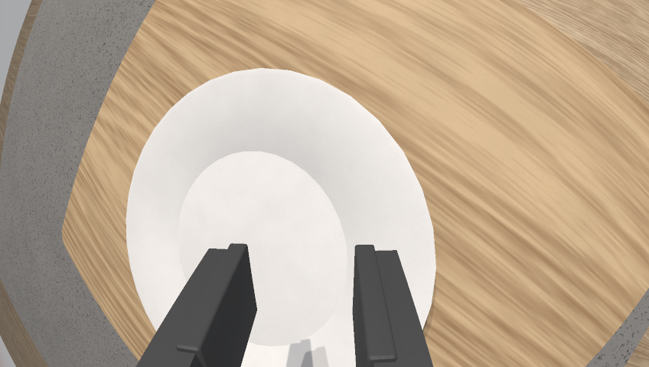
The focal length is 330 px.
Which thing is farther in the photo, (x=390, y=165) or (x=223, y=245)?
(x=223, y=245)

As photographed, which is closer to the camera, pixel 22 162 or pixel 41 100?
pixel 41 100

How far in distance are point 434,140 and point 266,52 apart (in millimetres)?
106

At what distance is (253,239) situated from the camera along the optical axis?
17.5 cm

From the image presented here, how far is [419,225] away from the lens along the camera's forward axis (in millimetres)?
134

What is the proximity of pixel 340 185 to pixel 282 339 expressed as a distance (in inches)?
3.69

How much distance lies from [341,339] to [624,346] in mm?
159

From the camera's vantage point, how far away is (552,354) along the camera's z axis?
12.2cm

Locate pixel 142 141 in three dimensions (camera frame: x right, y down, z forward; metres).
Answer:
(-0.133, -0.031, 0.214)

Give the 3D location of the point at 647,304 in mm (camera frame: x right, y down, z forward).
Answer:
(170, 64, 104)

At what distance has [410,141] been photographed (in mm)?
150

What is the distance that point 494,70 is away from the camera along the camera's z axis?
13.5cm

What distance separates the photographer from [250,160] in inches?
6.89

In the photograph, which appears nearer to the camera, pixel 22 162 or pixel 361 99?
pixel 361 99

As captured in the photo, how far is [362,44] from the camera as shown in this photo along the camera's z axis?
0.157 m

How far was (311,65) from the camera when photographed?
0.167m

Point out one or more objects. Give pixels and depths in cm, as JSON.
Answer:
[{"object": "plate", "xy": [279, 200], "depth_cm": 16.9}]

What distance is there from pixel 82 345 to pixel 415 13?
0.437 metres
